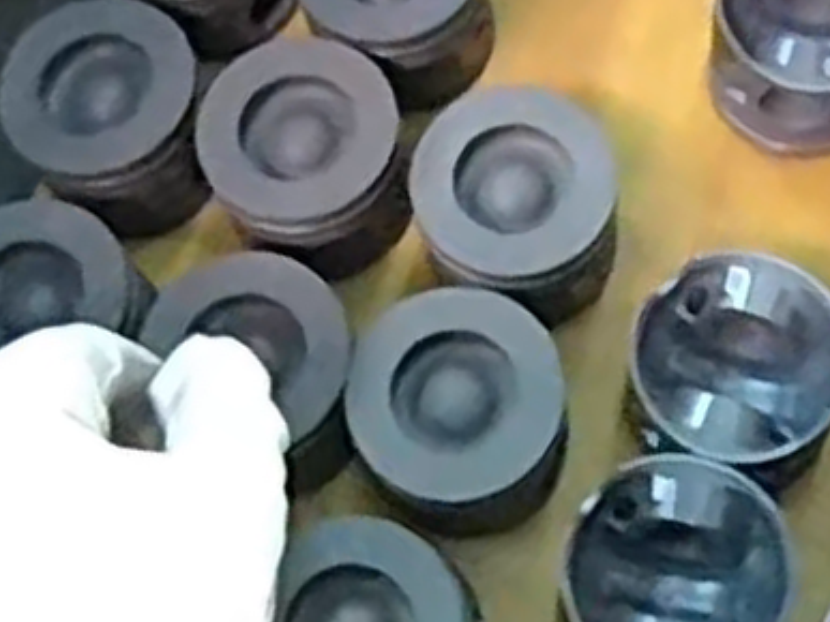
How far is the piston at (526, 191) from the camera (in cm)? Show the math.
Edges: (546, 90), (548, 326)
True span ≈ 10.6 cm
Span in the image = sqrt((548 - 546)^2 + (326 - 90)^2) = 236 px
Focal length ≈ 1520 px
Distance from the camera = focal length * true span / span in the image = 1520 * 10.6 / 236 = 68.3 cm
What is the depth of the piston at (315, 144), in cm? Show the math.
Edges: (328, 40), (330, 280)
True span ≈ 11.1 cm
Span in the image = sqrt((330 - 328)^2 + (280 - 40)^2) = 240 px
Distance from the camera = focal length * true span / span in the image = 1520 * 11.1 / 240 = 70.3 cm
